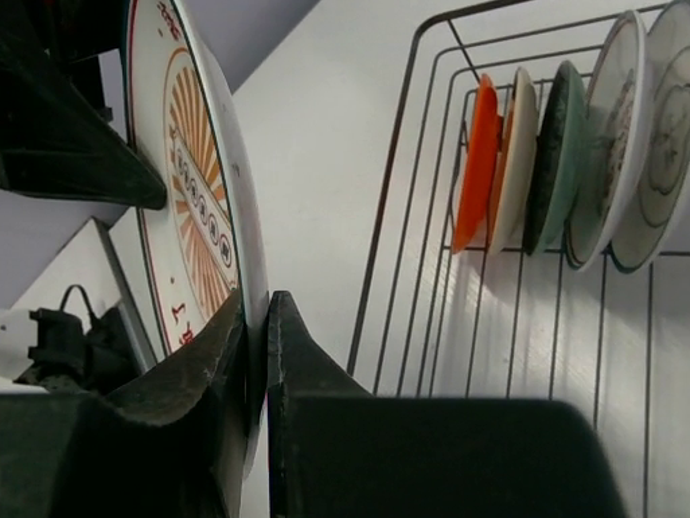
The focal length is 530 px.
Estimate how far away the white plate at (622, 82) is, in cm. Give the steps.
Real size ≈ 15.2 cm
Edge pixels: (597, 253), (633, 12)
Size in pixels = √((633 − 597)² + (253 − 12)²) = 244 px
Depth = focal length × real size / size in pixels = 530 × 15.2 / 244 = 33.0 cm
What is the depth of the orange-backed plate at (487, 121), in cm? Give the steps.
Real size ≈ 12.1 cm
Edge pixels: (467, 244), (493, 85)
Size in pixels = √((493 − 467)² + (244 − 85)²) = 161 px
Depth = focal length × real size / size in pixels = 530 × 12.1 / 161 = 39.8 cm
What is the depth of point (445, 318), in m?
0.479
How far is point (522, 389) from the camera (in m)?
0.419
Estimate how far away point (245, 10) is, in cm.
77.8
